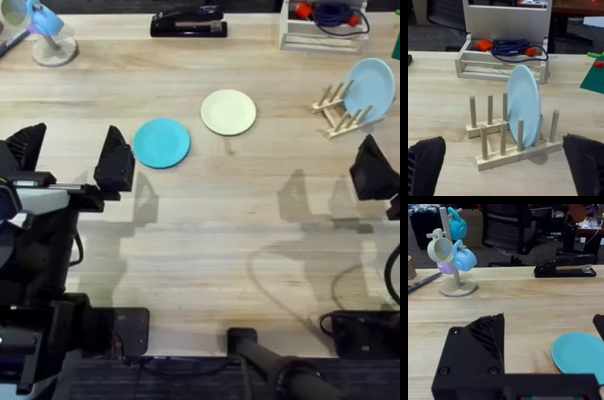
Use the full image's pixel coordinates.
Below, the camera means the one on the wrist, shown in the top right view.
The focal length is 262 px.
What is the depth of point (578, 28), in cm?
299.5
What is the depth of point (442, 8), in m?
1.979
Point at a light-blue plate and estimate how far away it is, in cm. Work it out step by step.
Location: (523, 103)
Edge pixels: (524, 65), (524, 147)
Size in the image = 147 - 65 = 82 px
Actual size ≈ 11.0 cm
Distance from the camera = focal length · actual size / size in the image = 262 · 11.0 / 82 = 35.1 cm
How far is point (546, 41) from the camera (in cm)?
57.1
